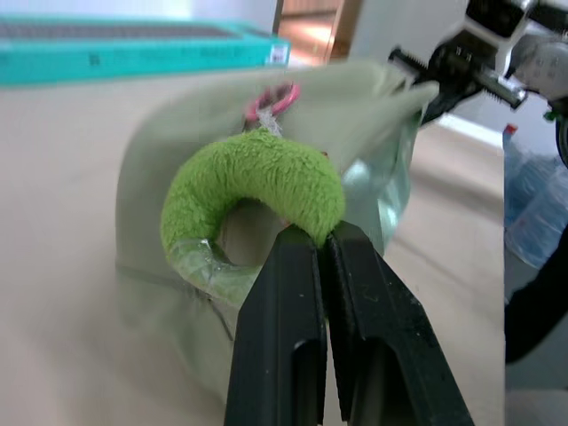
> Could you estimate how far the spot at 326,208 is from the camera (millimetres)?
About 84 mm.
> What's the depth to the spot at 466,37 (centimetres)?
It's about 27.6 cm away.
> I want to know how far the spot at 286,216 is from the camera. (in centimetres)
Approximately 9.0 cm.
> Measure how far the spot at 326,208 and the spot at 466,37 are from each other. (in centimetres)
Close to 27.3 cm.
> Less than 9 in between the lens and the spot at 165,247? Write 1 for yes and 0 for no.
1
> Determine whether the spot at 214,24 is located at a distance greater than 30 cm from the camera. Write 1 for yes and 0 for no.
1
